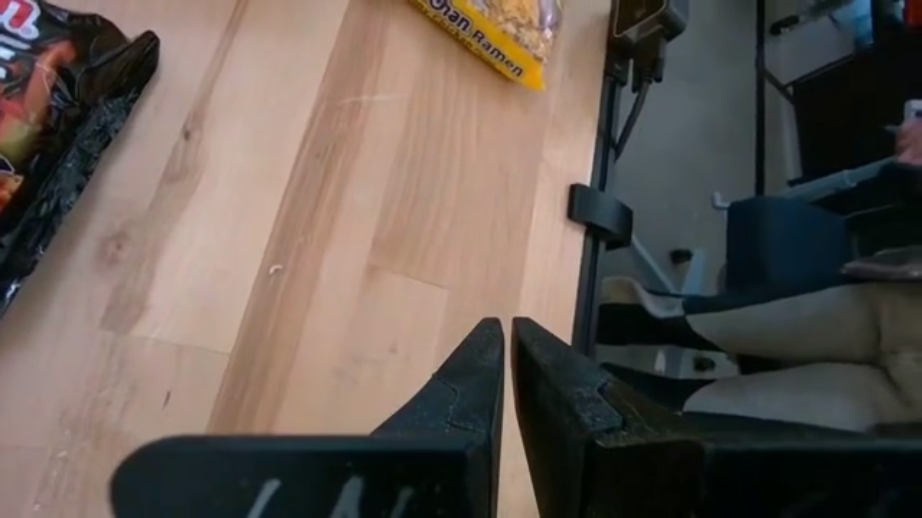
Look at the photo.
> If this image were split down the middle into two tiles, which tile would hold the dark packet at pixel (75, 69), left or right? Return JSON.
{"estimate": "left"}
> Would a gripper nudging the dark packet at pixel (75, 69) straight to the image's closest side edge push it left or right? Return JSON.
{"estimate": "left"}
